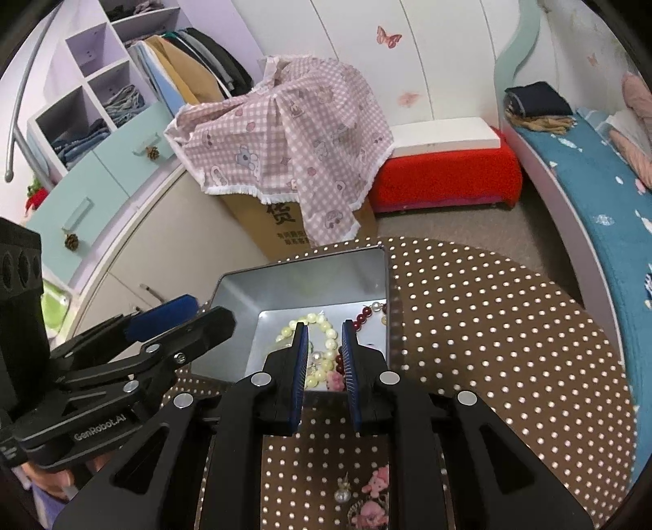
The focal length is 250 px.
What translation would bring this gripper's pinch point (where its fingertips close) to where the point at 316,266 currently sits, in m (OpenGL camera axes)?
(-0.005, 0.041, -0.056)

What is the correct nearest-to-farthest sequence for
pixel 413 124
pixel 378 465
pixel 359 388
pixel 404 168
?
pixel 359 388
pixel 378 465
pixel 404 168
pixel 413 124

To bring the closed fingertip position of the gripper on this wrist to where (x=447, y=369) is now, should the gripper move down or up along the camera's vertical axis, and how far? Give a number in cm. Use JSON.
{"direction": "down", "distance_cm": 3.3}

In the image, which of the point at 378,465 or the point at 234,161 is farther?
the point at 234,161

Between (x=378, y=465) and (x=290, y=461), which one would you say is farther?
(x=290, y=461)

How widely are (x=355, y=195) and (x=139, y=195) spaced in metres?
0.78

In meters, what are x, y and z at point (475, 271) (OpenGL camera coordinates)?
(0.134, 0.000, -0.190)

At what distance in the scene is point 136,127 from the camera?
62.8 centimetres

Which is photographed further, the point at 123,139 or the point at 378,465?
the point at 123,139

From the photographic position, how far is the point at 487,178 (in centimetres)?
90.6

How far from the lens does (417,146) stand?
3.138ft

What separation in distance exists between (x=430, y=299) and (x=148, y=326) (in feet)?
0.70

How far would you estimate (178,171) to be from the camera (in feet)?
2.50

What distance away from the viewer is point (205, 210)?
2.832 ft

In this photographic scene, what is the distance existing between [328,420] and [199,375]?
102mm

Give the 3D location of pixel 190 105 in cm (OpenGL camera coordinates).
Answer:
(-47.5, 60.1, -67.6)

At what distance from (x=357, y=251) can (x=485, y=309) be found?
0.373 feet

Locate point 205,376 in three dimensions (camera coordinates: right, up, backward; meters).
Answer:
(-0.090, -0.081, -0.170)

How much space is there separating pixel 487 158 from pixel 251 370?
1151 mm

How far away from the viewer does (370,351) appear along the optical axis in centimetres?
9.5

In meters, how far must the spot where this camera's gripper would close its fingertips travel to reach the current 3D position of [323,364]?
0.07

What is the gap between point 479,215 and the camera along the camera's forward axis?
1.06 m

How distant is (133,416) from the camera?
0.06m

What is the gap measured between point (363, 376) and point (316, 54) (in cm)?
140.8

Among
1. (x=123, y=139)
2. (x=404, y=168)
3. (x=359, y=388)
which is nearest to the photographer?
(x=359, y=388)

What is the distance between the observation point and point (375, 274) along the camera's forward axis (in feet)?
0.60

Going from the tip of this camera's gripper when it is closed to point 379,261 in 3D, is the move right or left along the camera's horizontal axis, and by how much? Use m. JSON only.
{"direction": "right", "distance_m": 0.039}
